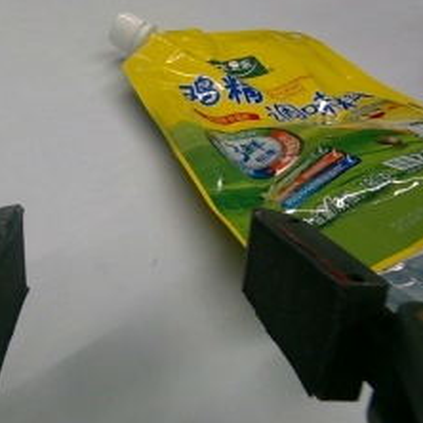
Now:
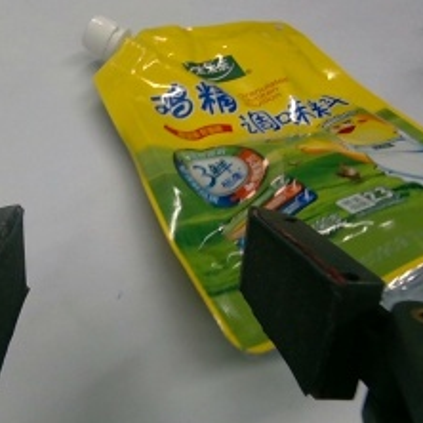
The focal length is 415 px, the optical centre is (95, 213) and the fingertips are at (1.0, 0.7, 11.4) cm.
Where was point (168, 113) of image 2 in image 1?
[196, 100]
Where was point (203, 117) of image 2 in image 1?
[231, 106]
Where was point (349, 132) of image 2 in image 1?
[379, 117]
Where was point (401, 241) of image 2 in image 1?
out of view
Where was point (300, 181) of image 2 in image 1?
[340, 150]
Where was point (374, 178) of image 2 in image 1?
[418, 143]
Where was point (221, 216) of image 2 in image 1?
[259, 185]
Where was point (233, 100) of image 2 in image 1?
[258, 92]
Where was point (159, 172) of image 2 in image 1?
[194, 143]
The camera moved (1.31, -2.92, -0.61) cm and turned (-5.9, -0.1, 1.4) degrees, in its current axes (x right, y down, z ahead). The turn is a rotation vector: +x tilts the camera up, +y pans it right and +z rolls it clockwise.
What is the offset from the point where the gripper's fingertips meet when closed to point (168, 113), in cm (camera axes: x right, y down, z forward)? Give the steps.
Match in image 1: (196, 100)
Lens distortion: small
Without the rotation = (196, 100) rotated by (5.9, 0.1, -1.4) degrees = (197, 50)
Shift in y = 50 - 113 = -63 px
Pixels from centre = 50 - 213 = -163 px
Depth = (focal length * move down - pixels from centre * move ahead) / shift = (415 * (-2.92) - (-163) * (-0.61)) / (-63) = (-1211.8 - 99.43) / (-63) = -1311.23 / (-63) = 20.8 cm
Right of the camera = (x - centre x) * depth / focal length = (168 - 95) * 20.8 / 415 = 3.7 cm
Down from the camera = (y - centre y) * depth / focal length = (113 - 213) * 20.8 / 415 = -5.0 cm
From the fingertips = (right, down, depth) - fingertips = (3.7, -5.0, 20.8) - (1.0, 0.7, 11.4) = (2.7, -5.7, 9.4) cm
Between the fingers? no
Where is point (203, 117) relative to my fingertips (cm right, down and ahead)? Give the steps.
Match in image 1: (231, 106)
Lens distortion: small
Without the rotation = (231, 106) rotated by (5.9, 0.1, -1.4) degrees = (233, 55)
Shift in y = 55 - 117 = -62 px
Pixels from centre = 55 - 213 = -158 px
Depth = (focal length * move down - pixels from centre * move ahead) / shift = (415 * (-2.92) - (-158) * (-0.61)) / (-62) = (-1211.8 - 96.38) / (-62) = -1308.18 / (-62) = 21.1 cm
Right of the camera = (x - centre x) * depth / focal length = (203 - 95) * 21.1 / 415 = 5.5 cm
Down from the camera = (y - centre y) * depth / focal length = (117 - 213) * 21.1 / 415 = -4.9 cm
From the fingertips = (right, down, depth) - fingertips = (5.5, -4.9, 21.1) - (1.0, 0.7, 11.4) = (4.5, -5.6, 9.7) cm
Between the fingers? no
